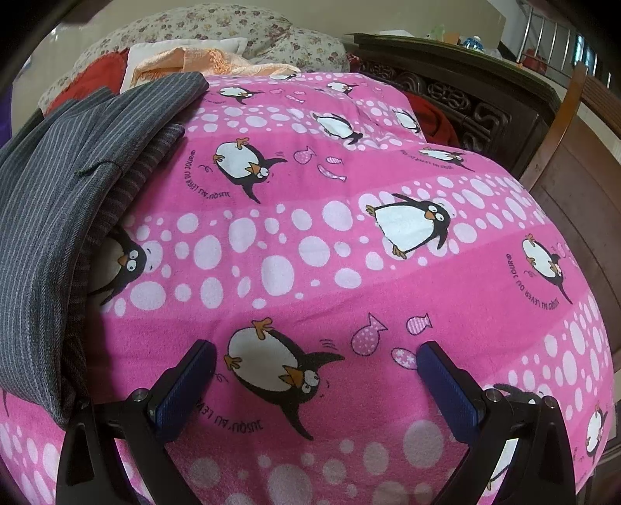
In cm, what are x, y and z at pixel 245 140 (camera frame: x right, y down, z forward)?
(-5.2, -10.4, 16.0)

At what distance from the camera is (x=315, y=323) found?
4.27 inches

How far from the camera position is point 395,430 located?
82 millimetres

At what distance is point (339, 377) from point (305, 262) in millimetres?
59

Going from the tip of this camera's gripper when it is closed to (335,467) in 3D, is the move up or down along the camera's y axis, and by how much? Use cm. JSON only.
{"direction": "down", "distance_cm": 4.3}

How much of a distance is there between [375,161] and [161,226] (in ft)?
0.543

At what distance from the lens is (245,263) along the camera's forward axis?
4.72 inches

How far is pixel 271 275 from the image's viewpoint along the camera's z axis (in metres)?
0.119

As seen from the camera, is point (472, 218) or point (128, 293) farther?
point (472, 218)

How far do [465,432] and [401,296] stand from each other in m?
0.072

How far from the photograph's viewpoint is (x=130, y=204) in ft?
0.376

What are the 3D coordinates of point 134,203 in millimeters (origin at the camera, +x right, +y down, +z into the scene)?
(-112, -45, 116)

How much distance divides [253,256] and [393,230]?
8.1cm

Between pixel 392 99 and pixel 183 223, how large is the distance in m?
0.411

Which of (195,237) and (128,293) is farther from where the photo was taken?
(195,237)

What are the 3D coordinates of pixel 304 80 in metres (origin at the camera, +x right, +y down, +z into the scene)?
(-0.013, -0.358, 0.335)

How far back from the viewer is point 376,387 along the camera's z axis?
9.3 centimetres

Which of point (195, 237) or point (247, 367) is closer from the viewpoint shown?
point (247, 367)

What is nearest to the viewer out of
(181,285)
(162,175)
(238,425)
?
(238,425)

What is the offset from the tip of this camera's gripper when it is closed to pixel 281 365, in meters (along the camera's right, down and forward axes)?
(-0.014, 0.003, -0.031)

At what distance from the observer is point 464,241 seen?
0.416ft

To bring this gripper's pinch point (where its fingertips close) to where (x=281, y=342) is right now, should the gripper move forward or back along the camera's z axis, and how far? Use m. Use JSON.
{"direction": "back", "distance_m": 0.026}

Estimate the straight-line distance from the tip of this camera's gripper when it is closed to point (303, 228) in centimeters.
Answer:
6.3

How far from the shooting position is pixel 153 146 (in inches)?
4.88

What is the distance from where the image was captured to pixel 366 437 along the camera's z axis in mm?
82

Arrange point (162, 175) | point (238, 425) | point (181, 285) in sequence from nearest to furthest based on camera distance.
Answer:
point (238, 425)
point (181, 285)
point (162, 175)

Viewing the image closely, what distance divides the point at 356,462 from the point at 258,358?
0.064 m
